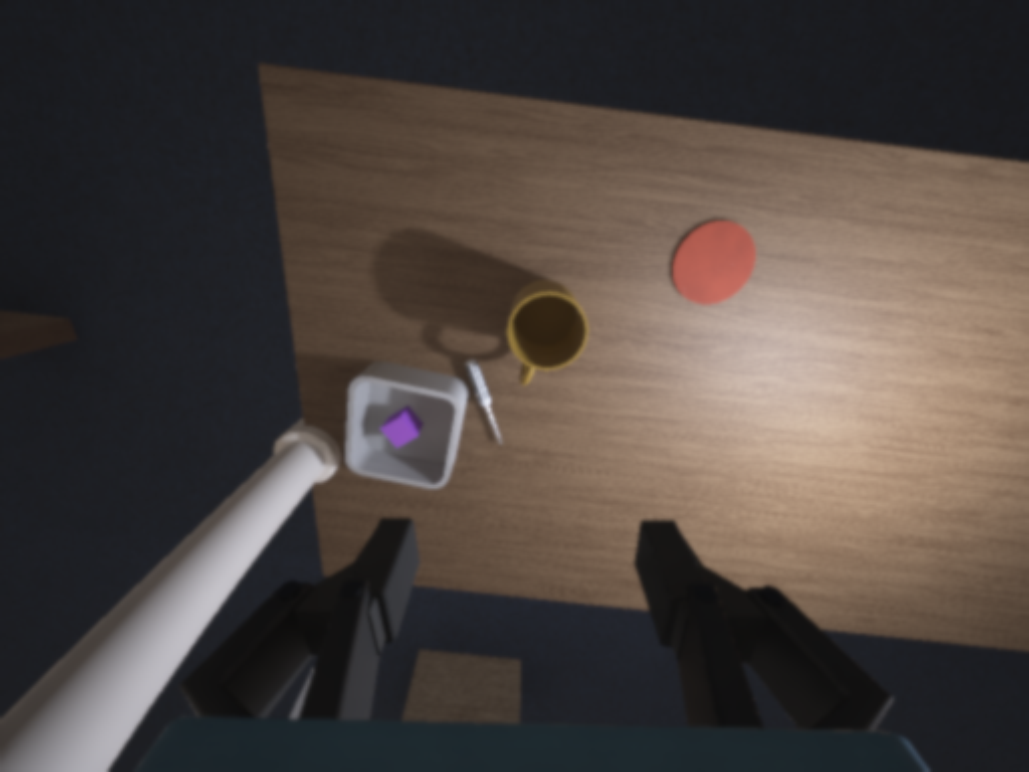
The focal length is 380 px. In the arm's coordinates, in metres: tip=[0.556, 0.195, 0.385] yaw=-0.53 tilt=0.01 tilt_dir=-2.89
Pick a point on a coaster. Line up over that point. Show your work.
Coaster: at (714, 262)
Spot straight below the gripper: (527, 302)
Offset right in the picture ≈ 0.220 m
Offset up in the picture ≈ 0.043 m
Picture right, in the arm's axes = (cos(yaw), sin(yaw)) = (cos(-0.53), sin(-0.53)) = (0.863, -0.506)
Picture up, in the arm's axes = (-sin(yaw), cos(yaw)) = (0.506, 0.863)
Move = offset right × picture right + offset up × picture up = 0.220 × (0.863, -0.506) + 0.043 × (0.506, 0.863) = (0.212, -0.074) m
Goal = tip + move = (0.556, 0.195) + (0.212, -0.074) = (0.768, 0.121) m
Length of the move = √(0.212² + (-0.074)²) = 0.225 m
Lined up to begin with (within 0.02 m)? 0.225 ≥ 0.02, so no
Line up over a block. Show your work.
Block: at (402, 427)
Spot straight below the gripper: (527, 302)
Offset right in the picture ≈ -0.167 m
Offset up in the picture ≈ -0.157 m
Picture right, in the arm's axes = (cos(yaw), sin(yaw)) = (cos(-0.53), sin(-0.53)) = (0.863, -0.506)
Picture up, in the arm's axes = (-sin(yaw), cos(yaw)) = (0.506, 0.863)
Move = offset right × picture right + offset up × picture up = -0.167 × (0.863, -0.506) + (-0.157) × (0.506, 0.863) = (-0.224, -0.051) m
Goal = tip + move = (0.556, 0.195) + (-0.224, -0.051) = (0.332, 0.144) m
Length of the move = √((-0.224)² + (-0.051)²) = 0.230 m
Lined up to begin with (within 0.02 m)? 0.230 ≥ 0.02, so no
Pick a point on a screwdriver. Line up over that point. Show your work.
Screwdriver: at (481, 391)
Spot straight below the gripper: (527, 302)
Offset right in the picture ≈ -0.061 m
Offset up in the picture ≈ -0.115 m
Picture right, in the arm's axes = (cos(yaw), sin(yaw)) = (cos(-0.53), sin(-0.53)) = (0.863, -0.506)
Picture up, in the arm's axes = (-sin(yaw), cos(yaw)) = (0.506, 0.863)
Move = offset right × picture right + offset up × picture up = -0.061 × (0.863, -0.506) + (-0.115) × (0.506, 0.863) = (-0.111, -0.068) m
Goal = tip + move = (0.556, 0.195) + (-0.111, -0.068) = (0.445, 0.127) m
Length of the move = √((-0.111)² + (-0.068)²) = 0.130 m
Lined up to begin with (within 0.02 m)? 0.130 ≥ 0.02, so no
